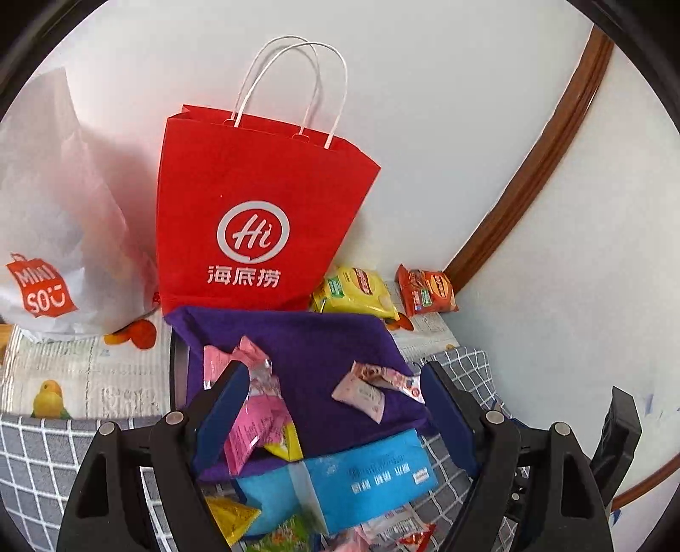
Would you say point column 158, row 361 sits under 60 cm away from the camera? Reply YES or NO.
YES
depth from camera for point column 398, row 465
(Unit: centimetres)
Approximately 24.4 cm.
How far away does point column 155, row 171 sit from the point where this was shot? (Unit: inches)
It's 10.0 in away.
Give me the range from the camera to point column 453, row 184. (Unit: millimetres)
It's roughly 470 mm from the lens.
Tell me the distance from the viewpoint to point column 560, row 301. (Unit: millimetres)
About 444 mm.
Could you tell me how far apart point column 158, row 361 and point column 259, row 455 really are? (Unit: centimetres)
Close to 17.7 cm.
